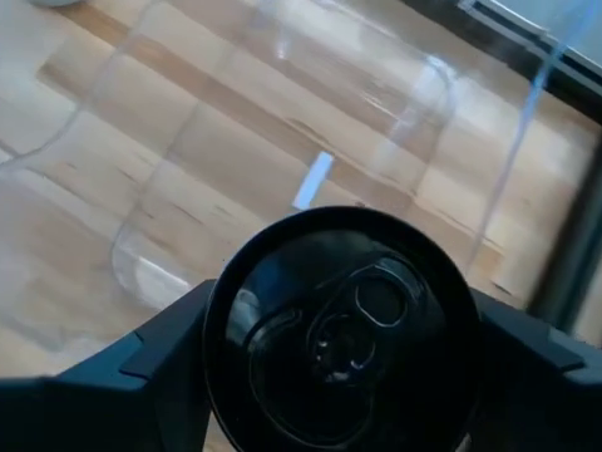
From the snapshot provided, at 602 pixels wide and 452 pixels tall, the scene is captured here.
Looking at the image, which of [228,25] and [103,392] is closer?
[103,392]

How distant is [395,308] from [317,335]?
0.055 feet

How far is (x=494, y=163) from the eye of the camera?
0.27 meters

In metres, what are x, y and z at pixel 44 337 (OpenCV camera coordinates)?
(-0.139, 0.060, 0.216)

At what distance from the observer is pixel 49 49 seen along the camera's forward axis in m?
0.25

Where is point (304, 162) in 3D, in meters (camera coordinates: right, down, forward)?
(0.002, -0.040, 0.255)

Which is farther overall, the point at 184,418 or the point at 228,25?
the point at 228,25

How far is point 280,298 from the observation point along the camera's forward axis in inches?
3.28

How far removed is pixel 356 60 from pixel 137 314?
211 mm

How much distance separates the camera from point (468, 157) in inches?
10.67

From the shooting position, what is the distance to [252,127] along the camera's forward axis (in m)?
0.26

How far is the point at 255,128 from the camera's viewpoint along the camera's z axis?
0.26 metres

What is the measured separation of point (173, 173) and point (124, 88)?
0.207 feet

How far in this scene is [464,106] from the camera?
0.28m

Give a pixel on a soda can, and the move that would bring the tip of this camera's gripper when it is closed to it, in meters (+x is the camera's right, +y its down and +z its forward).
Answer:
(337, 324), offset (-0.001, 0.001, -0.027)

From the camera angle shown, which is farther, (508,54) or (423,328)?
(508,54)

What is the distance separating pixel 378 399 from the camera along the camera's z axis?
80 millimetres

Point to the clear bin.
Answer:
(260,163)

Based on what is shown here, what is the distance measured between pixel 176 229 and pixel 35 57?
0.14 m
